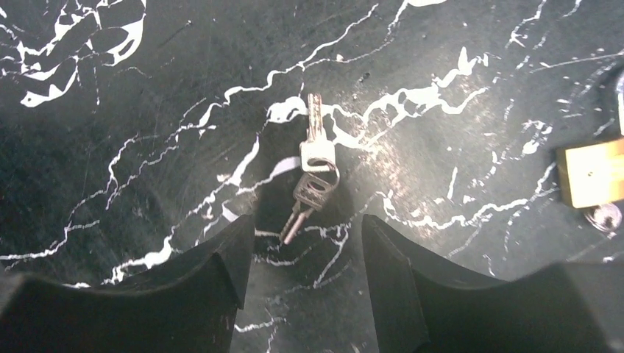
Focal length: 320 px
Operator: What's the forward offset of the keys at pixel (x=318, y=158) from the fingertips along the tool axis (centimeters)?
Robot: 3.4 cm forward.
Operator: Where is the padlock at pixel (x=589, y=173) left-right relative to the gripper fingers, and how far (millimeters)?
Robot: 148 mm to the right or so.
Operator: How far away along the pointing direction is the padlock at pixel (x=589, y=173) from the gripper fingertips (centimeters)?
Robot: About 2.1 cm along the axis.
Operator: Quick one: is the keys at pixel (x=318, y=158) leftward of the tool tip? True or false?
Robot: False.
